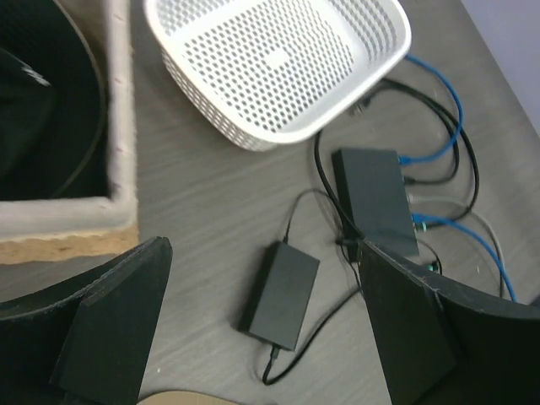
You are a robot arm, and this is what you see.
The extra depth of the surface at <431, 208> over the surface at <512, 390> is 18.4 inches.
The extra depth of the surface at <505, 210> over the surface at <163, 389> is 10.4 inches.
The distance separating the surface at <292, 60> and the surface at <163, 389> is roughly 18.2 inches.
